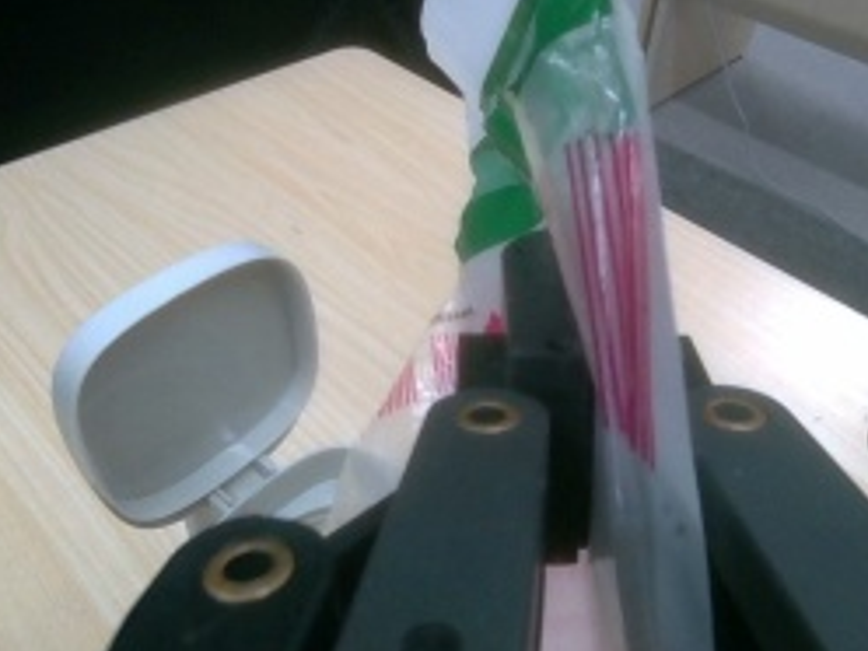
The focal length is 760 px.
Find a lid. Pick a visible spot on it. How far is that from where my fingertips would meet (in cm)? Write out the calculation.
Where the fingertips would meet: at (552, 282), depth ≈ 11.2 cm
Lid: at (180, 386), depth ≈ 21.1 cm
Forward = object depth - fingertip depth = 21.1 - 11.2 = 9.9 cm
Right of the fingertips ≈ -9.5 cm
Down from the fingertips ≈ 3.5 cm
Distance = √(forward² + right² + down²) = √(9.9² + (-9.5)² + 3.5²) = 14.2 cm
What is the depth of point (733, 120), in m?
1.986
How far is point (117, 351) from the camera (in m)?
0.183
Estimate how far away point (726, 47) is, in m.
2.131
